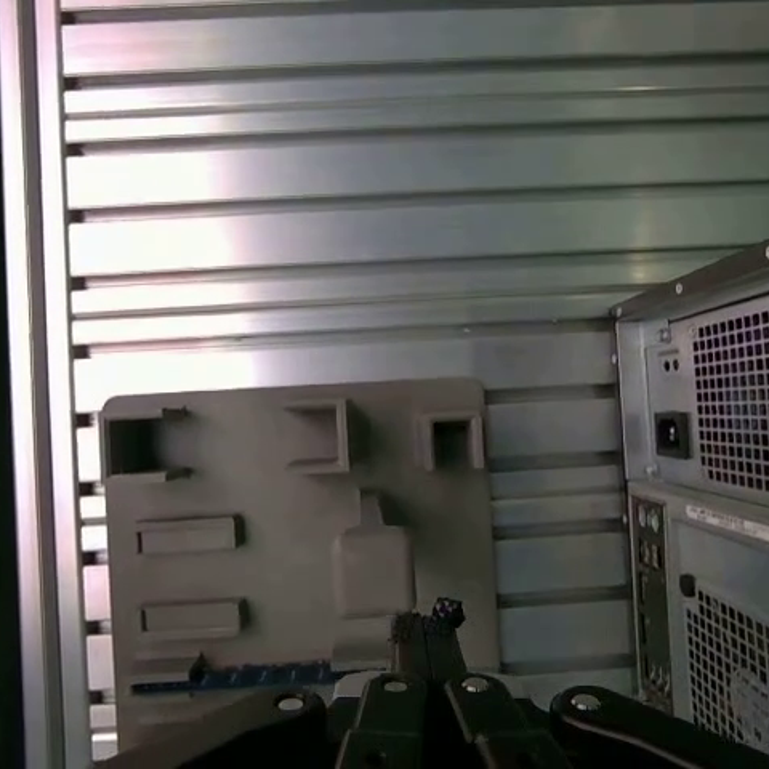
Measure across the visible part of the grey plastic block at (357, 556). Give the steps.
Actual span ~ 21.7 cm
Edges: (110, 571), (492, 549)
Span in the image = sqrt((492 - 110)**2 + (571 - 549)**2) = 383 px
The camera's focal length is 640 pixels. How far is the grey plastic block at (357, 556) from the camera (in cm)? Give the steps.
Depth = focal length * actual span / span in the image = 640 * 21.7 / 383 = 36.3 cm
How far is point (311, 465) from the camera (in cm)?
33.2
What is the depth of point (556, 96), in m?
0.380
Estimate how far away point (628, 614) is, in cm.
37.1
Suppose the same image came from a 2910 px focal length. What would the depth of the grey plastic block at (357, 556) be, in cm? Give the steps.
Depth = focal length * actual span / span in the image = 2910 * 21.7 / 383 = 164.9 cm
